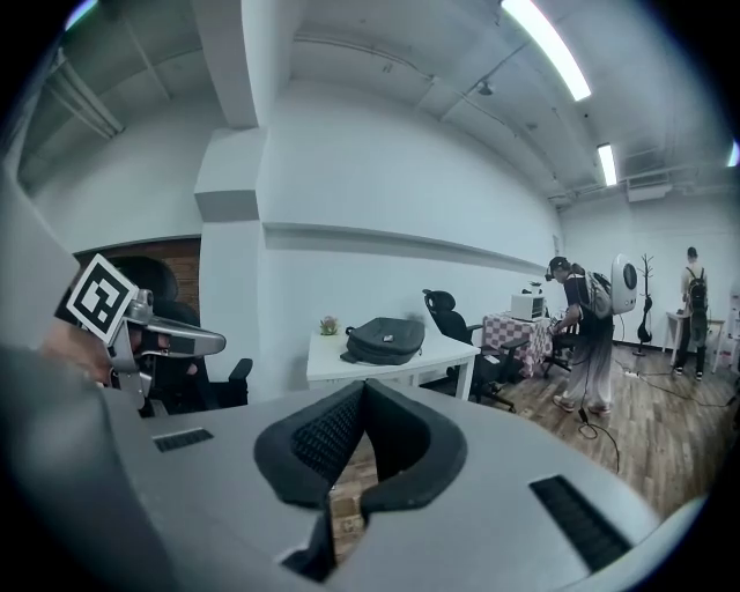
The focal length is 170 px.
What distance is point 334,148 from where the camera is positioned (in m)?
1.106

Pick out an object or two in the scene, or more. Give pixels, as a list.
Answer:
- bag [385,339]

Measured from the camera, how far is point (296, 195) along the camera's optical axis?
1.046 m

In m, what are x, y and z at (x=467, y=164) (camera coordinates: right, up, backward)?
(1.124, 1.457, -1.559)

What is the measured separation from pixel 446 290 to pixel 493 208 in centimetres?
120.6

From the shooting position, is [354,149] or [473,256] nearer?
[354,149]

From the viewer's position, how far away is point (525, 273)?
220.5 cm

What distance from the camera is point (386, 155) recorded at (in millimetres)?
1244

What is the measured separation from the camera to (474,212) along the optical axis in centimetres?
158.2

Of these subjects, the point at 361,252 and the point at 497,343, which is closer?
the point at 361,252

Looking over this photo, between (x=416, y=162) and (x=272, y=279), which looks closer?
(x=272, y=279)

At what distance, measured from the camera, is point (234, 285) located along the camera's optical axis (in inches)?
35.99

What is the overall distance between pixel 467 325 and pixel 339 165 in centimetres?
196.4

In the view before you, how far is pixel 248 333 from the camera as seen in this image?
95.0 centimetres

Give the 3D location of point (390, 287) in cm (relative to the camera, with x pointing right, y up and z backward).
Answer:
(18.0, 4.8, -144.5)

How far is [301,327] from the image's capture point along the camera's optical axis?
122.7cm

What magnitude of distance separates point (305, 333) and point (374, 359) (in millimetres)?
778

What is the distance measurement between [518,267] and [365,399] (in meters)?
3.047
